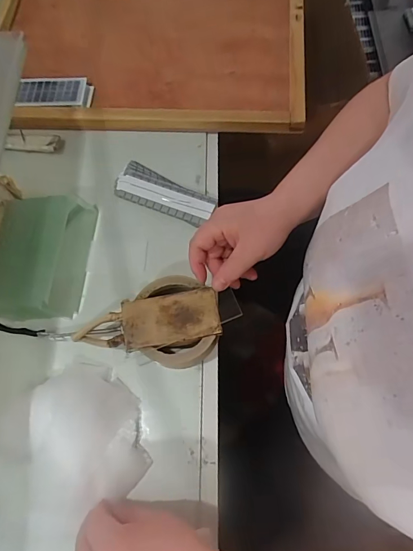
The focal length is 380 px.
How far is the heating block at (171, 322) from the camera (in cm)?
39.4
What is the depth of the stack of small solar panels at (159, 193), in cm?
49.2
